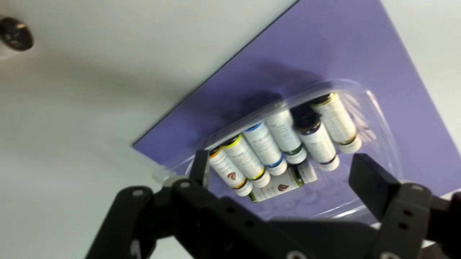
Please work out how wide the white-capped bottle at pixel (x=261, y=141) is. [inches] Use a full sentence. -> From the image, the width of the white-capped bottle at pixel (x=261, y=141) is estimated at 0.9 inches.
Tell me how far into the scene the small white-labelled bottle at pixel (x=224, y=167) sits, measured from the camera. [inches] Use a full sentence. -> The camera is separated from the small white-labelled bottle at pixel (x=224, y=167) by 10.8 inches.
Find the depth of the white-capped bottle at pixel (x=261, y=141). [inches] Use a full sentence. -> The camera sees the white-capped bottle at pixel (x=261, y=141) at a depth of 9.9 inches.
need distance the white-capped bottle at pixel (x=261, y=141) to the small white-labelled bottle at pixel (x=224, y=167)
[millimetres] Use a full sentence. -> From the white-capped bottle at pixel (x=261, y=141) to the small white-labelled bottle at pixel (x=224, y=167) it is 51 millimetres.
